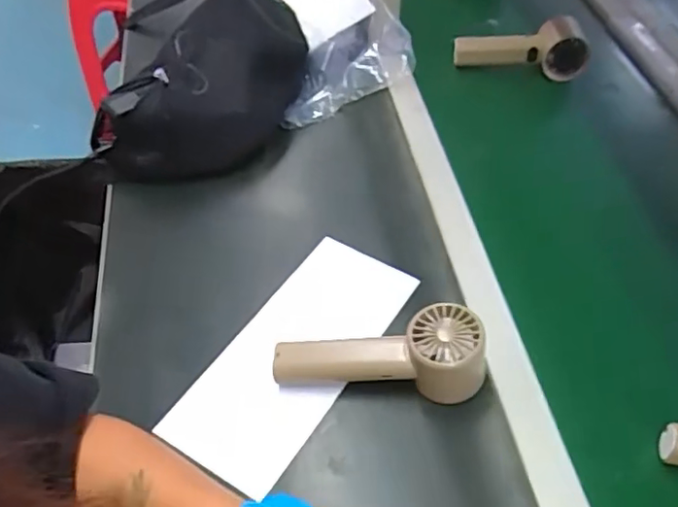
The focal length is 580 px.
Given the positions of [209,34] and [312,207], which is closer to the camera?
[312,207]

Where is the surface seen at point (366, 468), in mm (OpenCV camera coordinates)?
(20, 153, 400)

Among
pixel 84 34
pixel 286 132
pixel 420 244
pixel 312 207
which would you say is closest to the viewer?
pixel 420 244

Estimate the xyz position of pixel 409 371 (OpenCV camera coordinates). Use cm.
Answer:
(5.2, 8.7, 41.9)

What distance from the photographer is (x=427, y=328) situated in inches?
16.09

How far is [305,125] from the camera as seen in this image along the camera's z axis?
0.64 meters

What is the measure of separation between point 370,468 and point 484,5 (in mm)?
746

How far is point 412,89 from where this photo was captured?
25.32 inches

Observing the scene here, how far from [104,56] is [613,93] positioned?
1366mm

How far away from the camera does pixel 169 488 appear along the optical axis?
32.2cm

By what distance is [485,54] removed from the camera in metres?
0.70

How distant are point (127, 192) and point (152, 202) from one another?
0.94 inches

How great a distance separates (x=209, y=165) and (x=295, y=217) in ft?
0.33

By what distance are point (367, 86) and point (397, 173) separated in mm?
146

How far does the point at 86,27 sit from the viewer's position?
5.117 ft

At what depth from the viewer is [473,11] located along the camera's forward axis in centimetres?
89.2

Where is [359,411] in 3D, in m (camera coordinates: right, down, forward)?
(0.016, 0.118, 0.426)

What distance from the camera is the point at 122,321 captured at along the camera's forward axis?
514 millimetres

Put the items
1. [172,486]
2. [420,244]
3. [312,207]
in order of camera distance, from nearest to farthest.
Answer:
[172,486], [420,244], [312,207]

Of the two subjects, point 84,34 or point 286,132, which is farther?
point 84,34

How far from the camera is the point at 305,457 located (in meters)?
0.41

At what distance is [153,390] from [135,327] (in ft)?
0.26

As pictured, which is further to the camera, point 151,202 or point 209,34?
point 209,34
